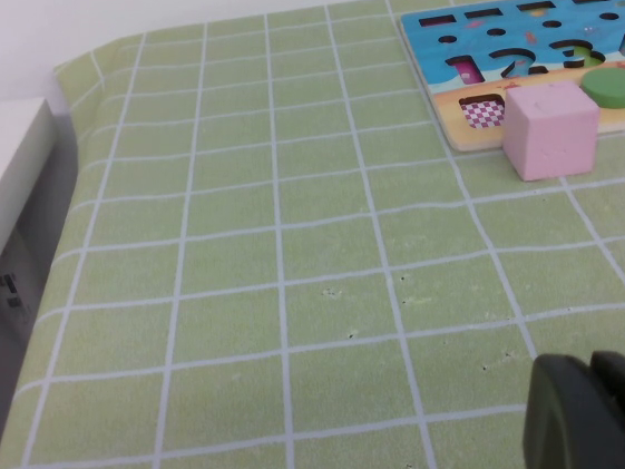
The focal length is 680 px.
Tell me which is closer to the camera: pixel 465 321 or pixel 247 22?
pixel 465 321

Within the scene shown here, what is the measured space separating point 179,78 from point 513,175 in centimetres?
26.3

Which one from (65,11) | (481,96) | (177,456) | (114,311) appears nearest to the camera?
(177,456)

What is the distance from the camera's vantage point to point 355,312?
30.1 cm

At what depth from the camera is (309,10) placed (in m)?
0.577

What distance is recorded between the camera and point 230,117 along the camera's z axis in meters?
0.452

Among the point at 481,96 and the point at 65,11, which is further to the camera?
the point at 65,11

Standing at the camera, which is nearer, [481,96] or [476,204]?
[476,204]

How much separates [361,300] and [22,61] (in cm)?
42.3

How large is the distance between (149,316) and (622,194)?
24.0 centimetres

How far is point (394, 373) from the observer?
0.895 feet

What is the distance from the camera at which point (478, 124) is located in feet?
1.338

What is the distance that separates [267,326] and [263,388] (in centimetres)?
3.3

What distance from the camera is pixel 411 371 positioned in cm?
27.3

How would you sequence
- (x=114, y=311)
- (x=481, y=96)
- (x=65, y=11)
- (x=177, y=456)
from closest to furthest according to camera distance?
(x=177, y=456), (x=114, y=311), (x=481, y=96), (x=65, y=11)

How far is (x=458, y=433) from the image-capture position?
0.248 metres

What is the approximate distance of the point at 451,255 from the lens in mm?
323

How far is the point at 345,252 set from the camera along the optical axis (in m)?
0.334

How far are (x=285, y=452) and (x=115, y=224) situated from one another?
17.8 centimetres

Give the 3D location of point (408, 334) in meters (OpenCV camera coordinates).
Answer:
(0.041, 0.043, 0.288)

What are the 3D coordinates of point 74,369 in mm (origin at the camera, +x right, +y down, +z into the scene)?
(-102, 58, 294)

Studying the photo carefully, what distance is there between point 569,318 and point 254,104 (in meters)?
0.263

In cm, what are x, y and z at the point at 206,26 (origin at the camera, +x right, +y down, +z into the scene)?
(-8.9, -17.7, 57.7)
